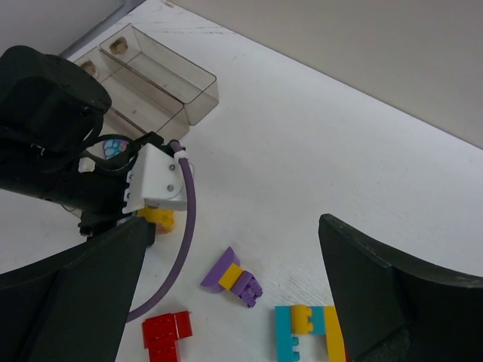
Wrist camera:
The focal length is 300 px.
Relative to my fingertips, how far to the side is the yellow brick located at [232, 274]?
Left 0.3 inches
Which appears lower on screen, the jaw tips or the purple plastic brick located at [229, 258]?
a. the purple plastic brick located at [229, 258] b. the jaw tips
a.
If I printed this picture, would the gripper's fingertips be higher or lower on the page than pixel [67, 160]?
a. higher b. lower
b.
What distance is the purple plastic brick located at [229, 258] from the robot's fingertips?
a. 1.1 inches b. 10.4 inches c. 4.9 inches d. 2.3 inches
b.
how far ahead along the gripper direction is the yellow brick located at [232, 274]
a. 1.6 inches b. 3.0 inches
b.
